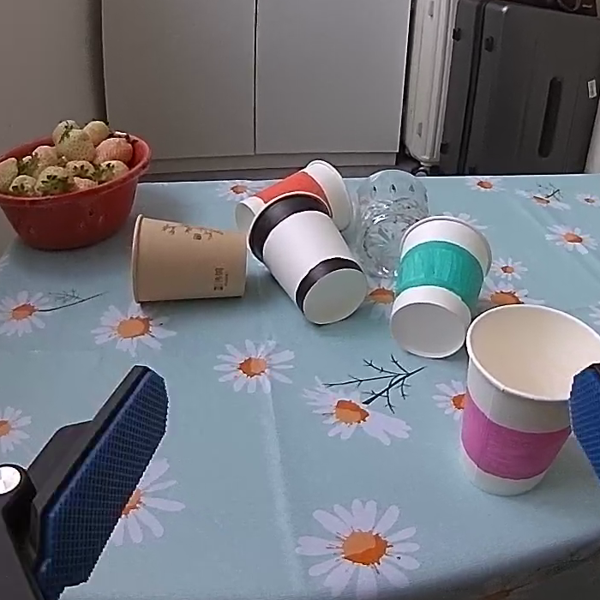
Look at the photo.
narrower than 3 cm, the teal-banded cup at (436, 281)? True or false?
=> false
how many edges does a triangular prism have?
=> 9 edges
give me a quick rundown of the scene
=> A table with a light blue daisy-print cloth holds several paper-style cups, some tipped over, plus a clear patterned glass. A red bowl of pale strawberries sits at the left. Behind the table are light grey cabinet doors and some suitcases.
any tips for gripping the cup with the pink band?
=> Close gently around its sides, since a paper-type cup can crush under too much force.
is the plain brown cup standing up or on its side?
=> It's lying on its side.
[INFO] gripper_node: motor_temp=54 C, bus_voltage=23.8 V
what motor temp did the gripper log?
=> 54 C
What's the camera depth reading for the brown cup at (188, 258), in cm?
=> The brown cup at (188, 258) appears at a camera distance of 37.8 cm.
